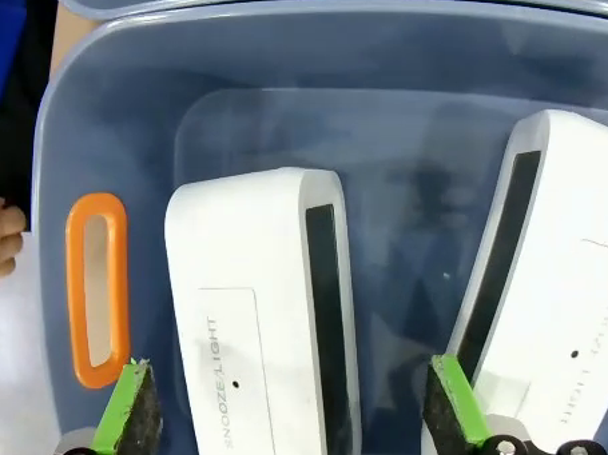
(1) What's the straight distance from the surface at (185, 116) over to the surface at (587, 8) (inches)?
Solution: About 7.1 inches.
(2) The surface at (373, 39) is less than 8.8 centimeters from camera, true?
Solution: No.
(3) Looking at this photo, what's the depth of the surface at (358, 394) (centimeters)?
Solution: About 21.5 centimeters.
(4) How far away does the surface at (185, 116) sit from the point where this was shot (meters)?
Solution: About 0.225 meters.
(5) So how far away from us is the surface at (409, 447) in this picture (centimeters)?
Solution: About 21.9 centimeters.
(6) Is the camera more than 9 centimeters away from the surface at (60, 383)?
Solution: Yes.
